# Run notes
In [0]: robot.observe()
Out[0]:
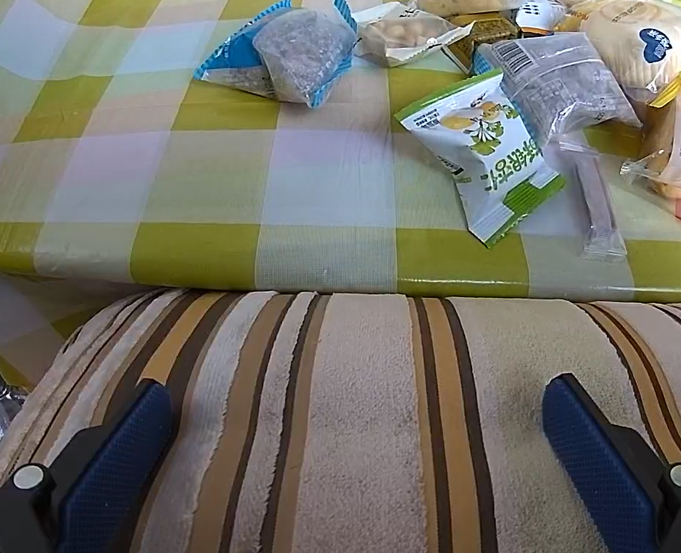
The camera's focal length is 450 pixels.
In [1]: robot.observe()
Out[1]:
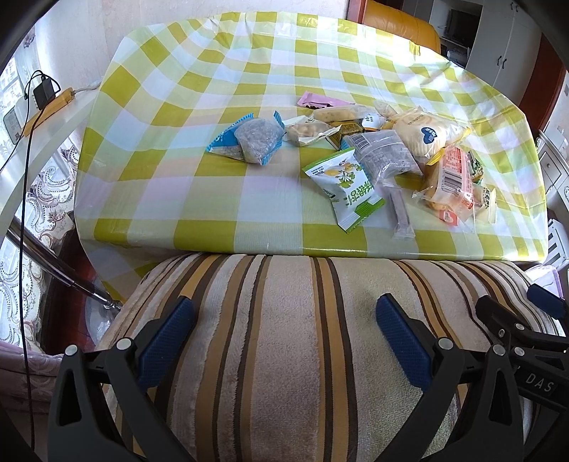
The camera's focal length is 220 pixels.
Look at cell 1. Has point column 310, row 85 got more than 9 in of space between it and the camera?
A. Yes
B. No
A
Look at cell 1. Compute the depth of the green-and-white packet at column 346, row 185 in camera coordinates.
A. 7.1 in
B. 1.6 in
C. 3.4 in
A
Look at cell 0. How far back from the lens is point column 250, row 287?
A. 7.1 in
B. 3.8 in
A
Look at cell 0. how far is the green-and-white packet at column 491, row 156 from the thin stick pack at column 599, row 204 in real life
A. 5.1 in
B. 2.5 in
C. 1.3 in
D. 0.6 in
B
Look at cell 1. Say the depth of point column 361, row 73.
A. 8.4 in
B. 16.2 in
B
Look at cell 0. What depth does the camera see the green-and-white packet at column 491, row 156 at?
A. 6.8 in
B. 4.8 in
A
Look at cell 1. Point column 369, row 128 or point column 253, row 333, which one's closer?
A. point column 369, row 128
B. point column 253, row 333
B
